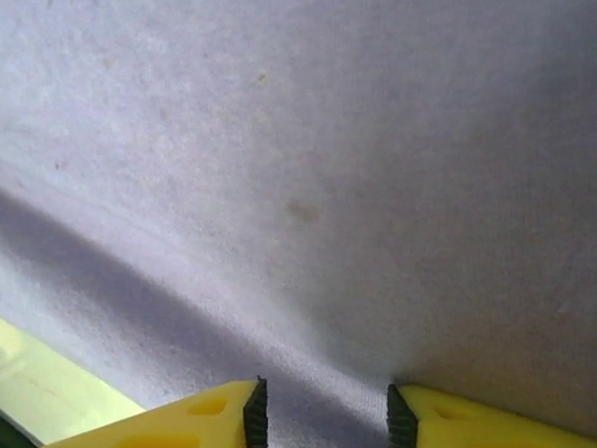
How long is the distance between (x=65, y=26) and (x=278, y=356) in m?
0.087

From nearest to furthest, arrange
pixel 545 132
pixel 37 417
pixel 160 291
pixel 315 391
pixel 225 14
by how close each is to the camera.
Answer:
1. pixel 545 132
2. pixel 225 14
3. pixel 315 391
4. pixel 160 291
5. pixel 37 417

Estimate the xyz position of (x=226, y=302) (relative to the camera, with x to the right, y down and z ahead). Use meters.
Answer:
(-0.016, 0.018, 0.118)

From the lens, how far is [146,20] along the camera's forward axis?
9.9cm

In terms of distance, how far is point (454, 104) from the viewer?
0.220 feet

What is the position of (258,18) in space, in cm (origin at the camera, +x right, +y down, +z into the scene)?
(-0.6, -3.3, 8.2)

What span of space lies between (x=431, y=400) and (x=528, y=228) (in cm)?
3.3

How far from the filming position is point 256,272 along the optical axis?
10.7 cm

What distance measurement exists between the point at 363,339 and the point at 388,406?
0.50 inches

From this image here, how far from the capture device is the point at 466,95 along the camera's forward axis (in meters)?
0.065

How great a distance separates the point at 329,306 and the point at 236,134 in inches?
1.44

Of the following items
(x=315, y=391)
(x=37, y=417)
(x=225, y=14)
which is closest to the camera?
(x=225, y=14)

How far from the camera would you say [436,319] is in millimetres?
82

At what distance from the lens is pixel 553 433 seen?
0.069 metres

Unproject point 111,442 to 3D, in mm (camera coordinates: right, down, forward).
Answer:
(-25, 30, 70)

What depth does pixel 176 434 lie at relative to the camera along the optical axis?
72mm

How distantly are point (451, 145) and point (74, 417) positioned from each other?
226 millimetres

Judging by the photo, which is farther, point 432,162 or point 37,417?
point 37,417

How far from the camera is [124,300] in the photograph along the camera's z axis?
0.149 m

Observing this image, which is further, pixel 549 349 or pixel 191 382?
pixel 191 382

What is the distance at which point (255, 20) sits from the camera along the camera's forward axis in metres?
0.083

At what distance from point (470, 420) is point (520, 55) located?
0.052 metres
